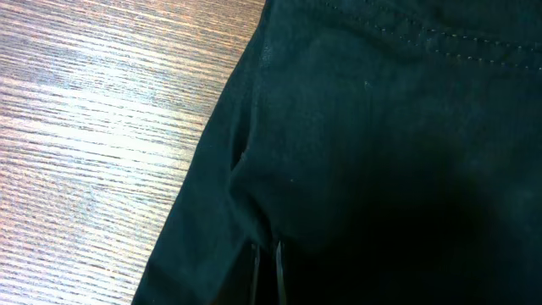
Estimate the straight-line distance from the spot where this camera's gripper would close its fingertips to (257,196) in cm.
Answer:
2.0

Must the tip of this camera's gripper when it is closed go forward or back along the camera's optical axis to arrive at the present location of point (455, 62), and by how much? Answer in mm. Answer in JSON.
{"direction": "forward", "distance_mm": 19}

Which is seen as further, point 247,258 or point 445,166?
point 445,166

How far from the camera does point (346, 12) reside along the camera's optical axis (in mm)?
112

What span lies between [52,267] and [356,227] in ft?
0.368

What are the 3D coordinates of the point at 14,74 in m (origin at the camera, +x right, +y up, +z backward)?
(-0.095, 0.029, -0.101)

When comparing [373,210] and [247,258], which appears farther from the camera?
[373,210]

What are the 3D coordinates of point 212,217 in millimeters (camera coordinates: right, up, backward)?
(-22, -24, -102)

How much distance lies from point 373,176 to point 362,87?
1.41 inches

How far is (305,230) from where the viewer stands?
0.342 feet

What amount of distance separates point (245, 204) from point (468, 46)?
4.52 inches

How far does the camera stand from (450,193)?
110mm

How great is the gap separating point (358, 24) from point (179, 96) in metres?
0.077

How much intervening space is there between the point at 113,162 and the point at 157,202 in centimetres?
2.2

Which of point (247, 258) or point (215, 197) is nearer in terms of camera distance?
point (247, 258)

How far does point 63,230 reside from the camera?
99 mm

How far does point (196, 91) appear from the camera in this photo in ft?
0.352

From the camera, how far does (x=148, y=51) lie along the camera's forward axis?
4.19 inches

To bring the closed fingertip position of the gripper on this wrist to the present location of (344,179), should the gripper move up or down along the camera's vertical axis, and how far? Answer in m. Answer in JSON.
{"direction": "up", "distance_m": 0.024}

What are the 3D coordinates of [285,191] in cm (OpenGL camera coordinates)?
(0.5, -1.4, -10.4)

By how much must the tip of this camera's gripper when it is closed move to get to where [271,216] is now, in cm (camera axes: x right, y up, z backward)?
(0.1, 1.0, -0.8)

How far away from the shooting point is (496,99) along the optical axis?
11.5 centimetres

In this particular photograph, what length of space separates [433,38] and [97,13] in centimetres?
13.5

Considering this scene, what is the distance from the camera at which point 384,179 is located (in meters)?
0.108

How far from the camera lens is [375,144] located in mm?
109
